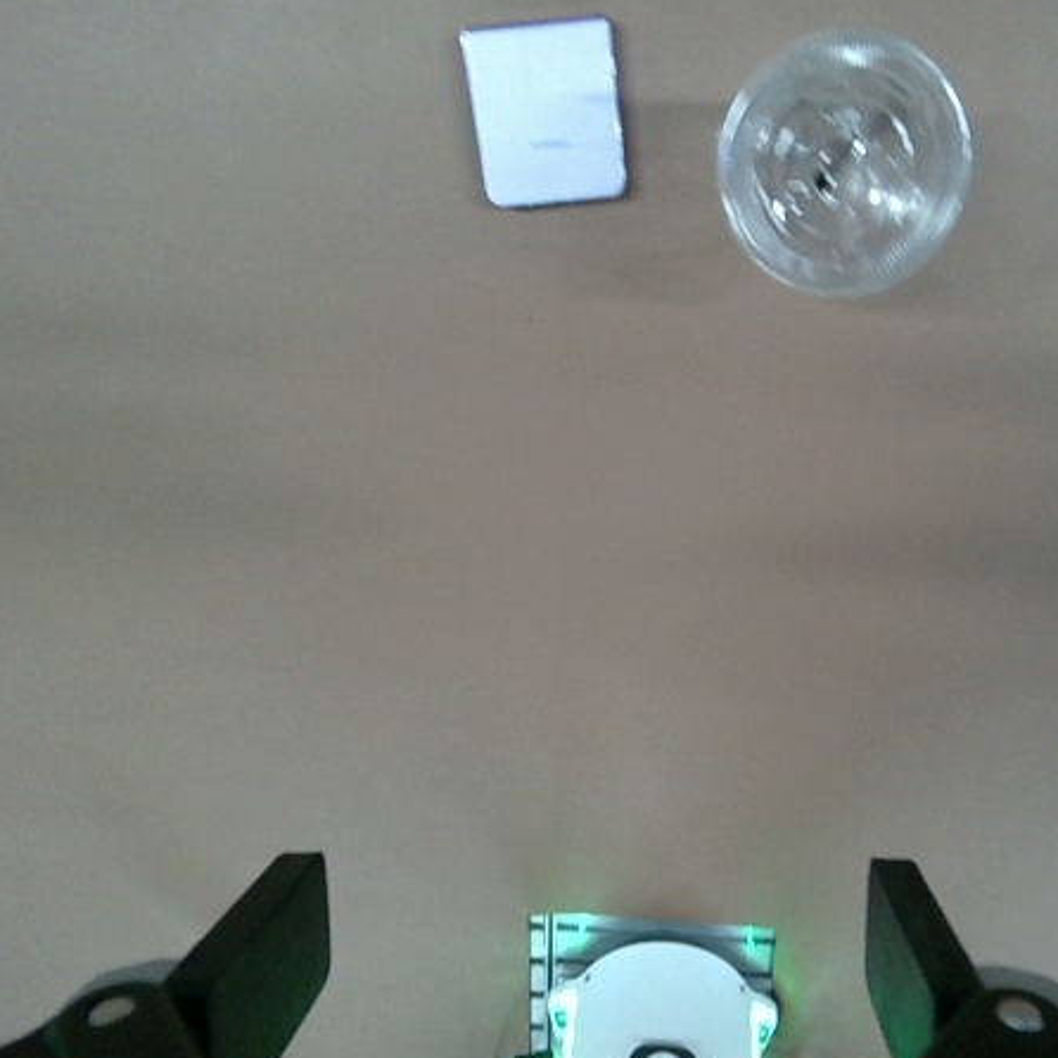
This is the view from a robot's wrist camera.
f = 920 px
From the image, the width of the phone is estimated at 7.9 cm.
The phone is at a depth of 48.0 cm.
